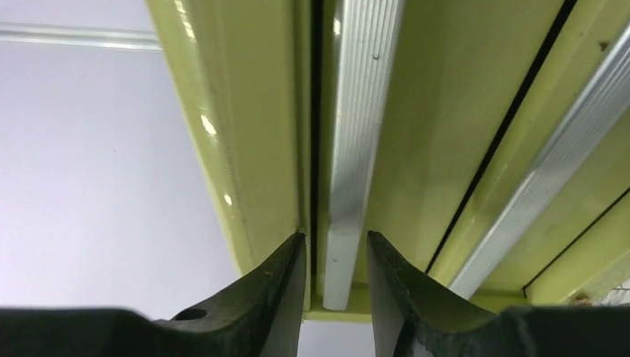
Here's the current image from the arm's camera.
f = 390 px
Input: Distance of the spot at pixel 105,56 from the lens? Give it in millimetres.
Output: Close to 739 mm.
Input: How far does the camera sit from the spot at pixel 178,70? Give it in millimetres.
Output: Its depth is about 100 mm.
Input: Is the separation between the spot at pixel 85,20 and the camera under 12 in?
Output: No.
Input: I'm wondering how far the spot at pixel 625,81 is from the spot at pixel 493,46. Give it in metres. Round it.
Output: About 0.03 m, straight-line.
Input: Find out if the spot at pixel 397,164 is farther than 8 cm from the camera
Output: Yes.
